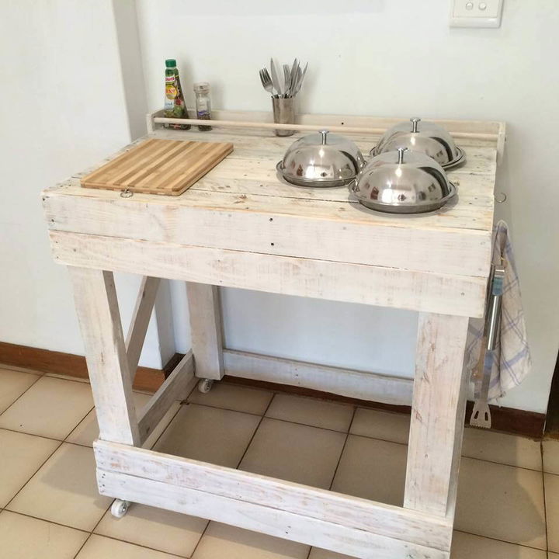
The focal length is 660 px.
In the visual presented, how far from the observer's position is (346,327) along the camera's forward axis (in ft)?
6.65

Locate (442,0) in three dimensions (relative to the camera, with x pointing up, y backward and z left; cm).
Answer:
(66, -157, -39)

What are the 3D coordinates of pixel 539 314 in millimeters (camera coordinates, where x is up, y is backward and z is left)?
(-98, -1835, -719)

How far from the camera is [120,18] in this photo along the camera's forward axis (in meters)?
1.75

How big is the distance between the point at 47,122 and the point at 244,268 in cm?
94

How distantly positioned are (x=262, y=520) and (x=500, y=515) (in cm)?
63

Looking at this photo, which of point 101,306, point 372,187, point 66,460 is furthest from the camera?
point 66,460

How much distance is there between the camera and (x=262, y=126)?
1679 mm

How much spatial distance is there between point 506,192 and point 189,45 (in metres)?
0.94

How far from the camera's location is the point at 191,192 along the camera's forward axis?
4.51 ft

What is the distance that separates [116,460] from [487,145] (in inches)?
47.4

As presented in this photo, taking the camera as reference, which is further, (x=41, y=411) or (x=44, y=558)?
(x=41, y=411)

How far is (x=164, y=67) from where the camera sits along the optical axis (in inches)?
73.2

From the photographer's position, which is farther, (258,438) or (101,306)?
(258,438)

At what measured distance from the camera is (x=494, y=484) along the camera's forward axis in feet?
6.00

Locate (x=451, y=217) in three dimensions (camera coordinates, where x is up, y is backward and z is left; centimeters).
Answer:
(11, -121, -31)

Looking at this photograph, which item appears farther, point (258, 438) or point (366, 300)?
point (258, 438)

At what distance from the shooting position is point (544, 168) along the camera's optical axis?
5.47 ft

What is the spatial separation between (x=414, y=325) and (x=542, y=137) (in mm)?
634

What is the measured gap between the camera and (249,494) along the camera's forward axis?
158 cm

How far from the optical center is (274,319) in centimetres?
211

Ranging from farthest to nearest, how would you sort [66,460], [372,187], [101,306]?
[66,460] > [101,306] > [372,187]

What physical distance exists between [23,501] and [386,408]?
1.10 meters
